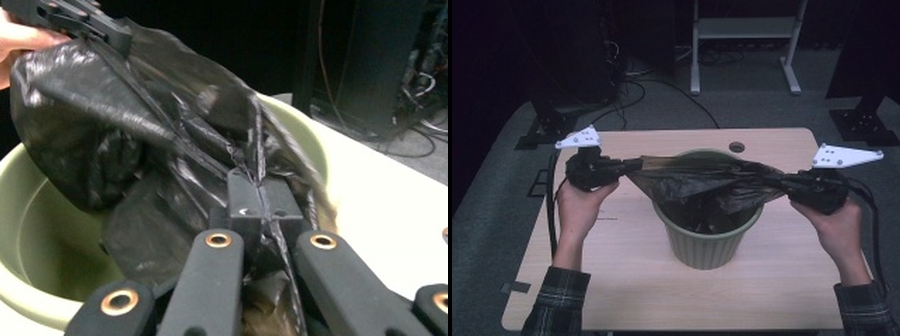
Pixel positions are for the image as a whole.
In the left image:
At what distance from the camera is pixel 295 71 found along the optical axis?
163.7cm

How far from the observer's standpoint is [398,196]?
1.446ft

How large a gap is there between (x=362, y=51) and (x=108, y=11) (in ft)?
3.82

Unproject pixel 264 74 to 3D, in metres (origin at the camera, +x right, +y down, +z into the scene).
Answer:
(0.214, -0.495, 1.629)

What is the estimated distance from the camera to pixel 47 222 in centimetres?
21.5

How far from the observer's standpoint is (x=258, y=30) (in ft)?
4.84

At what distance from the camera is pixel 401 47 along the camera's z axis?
1397mm

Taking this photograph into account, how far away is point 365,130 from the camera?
1.73 meters

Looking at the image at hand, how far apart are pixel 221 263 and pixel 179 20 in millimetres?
1349

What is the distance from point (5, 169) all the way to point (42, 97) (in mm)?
64

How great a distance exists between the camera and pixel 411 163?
1598 millimetres

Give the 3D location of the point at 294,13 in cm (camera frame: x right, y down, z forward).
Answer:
(35.0, -77.0, 152.9)

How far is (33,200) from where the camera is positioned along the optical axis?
209mm

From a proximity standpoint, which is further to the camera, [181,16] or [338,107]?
[338,107]

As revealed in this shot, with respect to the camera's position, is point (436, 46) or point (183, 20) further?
point (436, 46)

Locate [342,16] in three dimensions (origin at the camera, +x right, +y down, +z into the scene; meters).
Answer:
(0.565, -0.725, 1.466)

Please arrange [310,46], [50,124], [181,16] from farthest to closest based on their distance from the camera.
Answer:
1. [310,46]
2. [181,16]
3. [50,124]

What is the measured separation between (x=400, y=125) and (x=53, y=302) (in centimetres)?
191.7

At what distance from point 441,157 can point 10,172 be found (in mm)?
1921

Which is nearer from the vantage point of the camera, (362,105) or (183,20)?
(183,20)

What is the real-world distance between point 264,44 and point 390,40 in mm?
576

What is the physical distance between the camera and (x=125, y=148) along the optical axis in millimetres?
160

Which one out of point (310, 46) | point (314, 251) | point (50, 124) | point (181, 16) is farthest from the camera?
point (310, 46)
